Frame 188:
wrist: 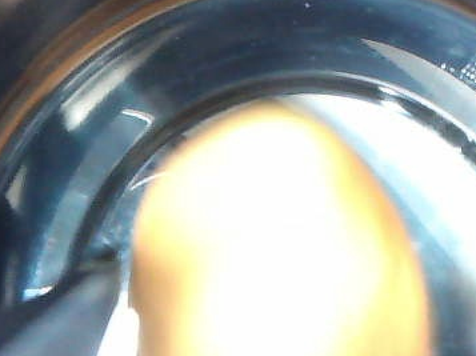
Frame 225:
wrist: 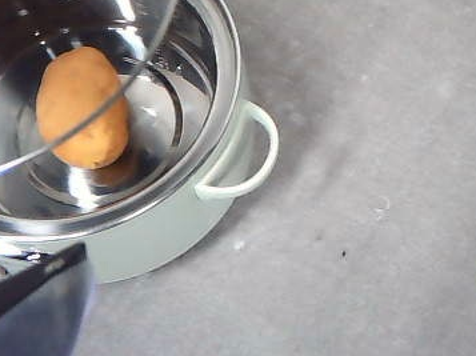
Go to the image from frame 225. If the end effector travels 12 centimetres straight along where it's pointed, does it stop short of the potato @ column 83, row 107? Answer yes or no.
yes
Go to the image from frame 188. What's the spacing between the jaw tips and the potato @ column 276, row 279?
4 centimetres
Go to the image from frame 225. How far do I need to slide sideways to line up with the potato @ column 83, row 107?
15 centimetres to the left
